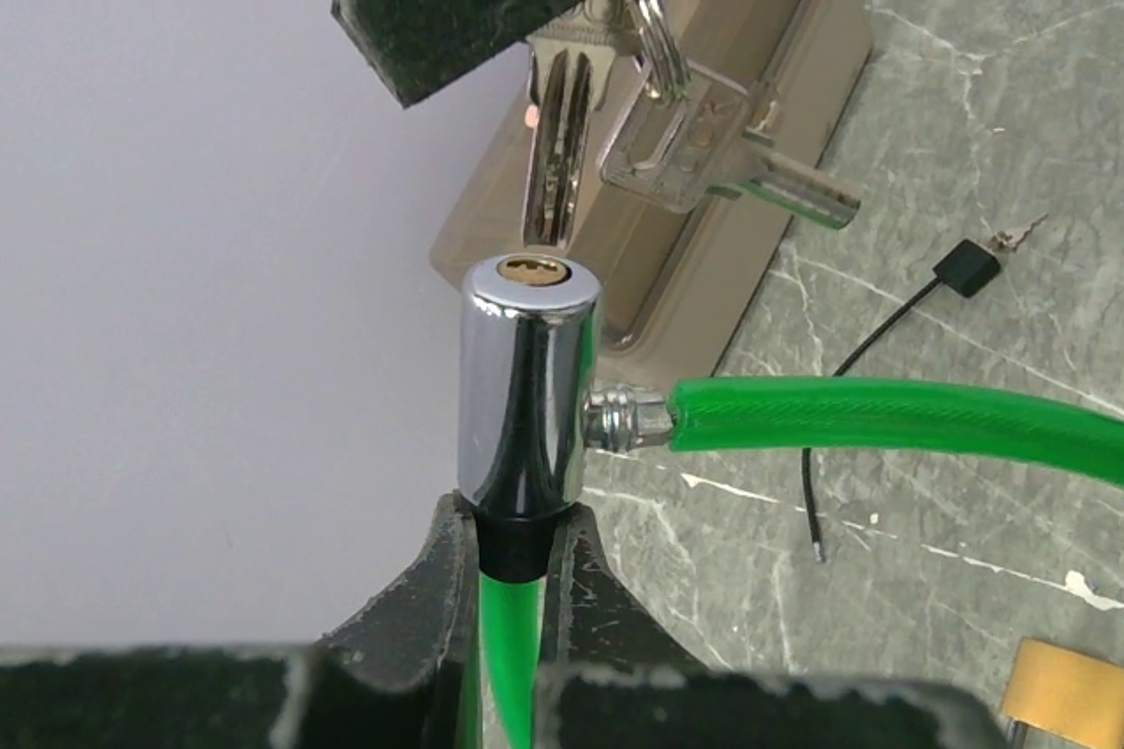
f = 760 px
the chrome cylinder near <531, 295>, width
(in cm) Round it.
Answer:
Looks like 2cm.
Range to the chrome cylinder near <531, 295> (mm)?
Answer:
Around 110mm.
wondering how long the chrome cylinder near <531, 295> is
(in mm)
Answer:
It comes to about 43mm.
